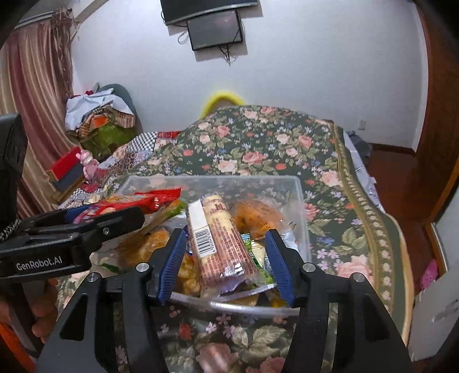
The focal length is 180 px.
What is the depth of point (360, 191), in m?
0.293
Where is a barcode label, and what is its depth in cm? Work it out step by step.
Pixel: (203, 237)
Opposite edges: (195, 244), (212, 239)
Size in the image = √((212 − 195)² + (244 − 239)²) = 18 px
Actual size ≈ 1.5 cm
Depth = focal length × actual size ÷ size in the image = 180 × 1.5 ÷ 18 = 15.0 cm
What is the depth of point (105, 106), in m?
1.181
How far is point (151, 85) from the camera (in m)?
1.326
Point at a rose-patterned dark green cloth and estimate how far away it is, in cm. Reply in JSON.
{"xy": [241, 140], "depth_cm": 52.5}
